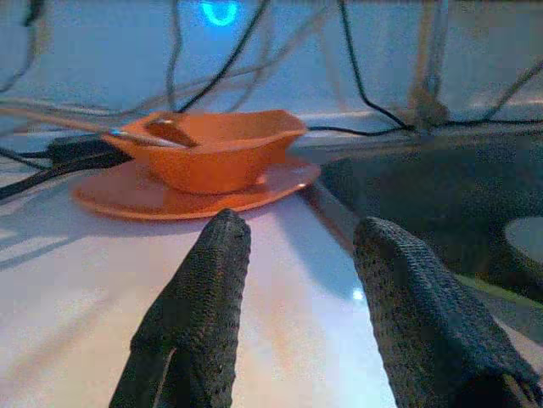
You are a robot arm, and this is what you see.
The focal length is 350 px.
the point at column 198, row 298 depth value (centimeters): 6.5
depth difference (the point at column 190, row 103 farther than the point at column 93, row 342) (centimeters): 31.7
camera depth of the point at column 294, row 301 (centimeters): 18.9
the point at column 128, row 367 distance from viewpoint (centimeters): 5.7
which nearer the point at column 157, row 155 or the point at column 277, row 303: point at column 277, row 303
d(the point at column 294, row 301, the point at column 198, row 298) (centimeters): 13.0
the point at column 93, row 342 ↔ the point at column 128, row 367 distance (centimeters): 13.2
